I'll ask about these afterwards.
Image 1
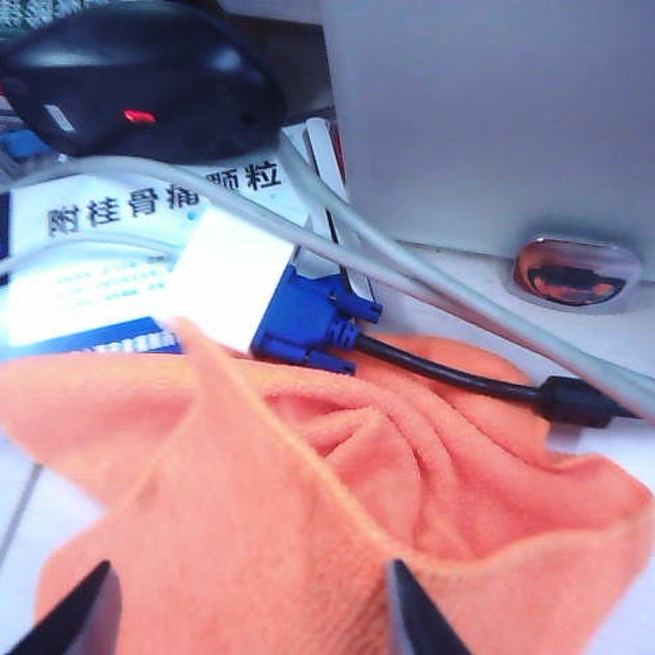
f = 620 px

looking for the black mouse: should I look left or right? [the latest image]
left
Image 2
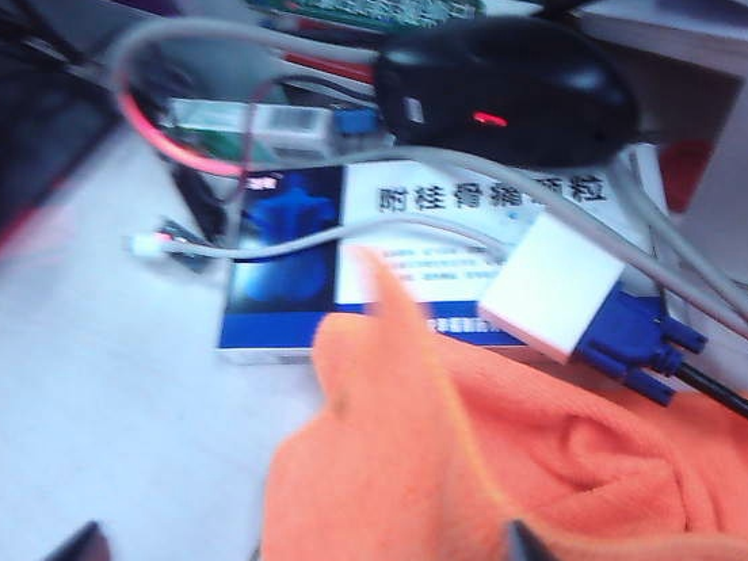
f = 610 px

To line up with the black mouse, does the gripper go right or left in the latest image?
right
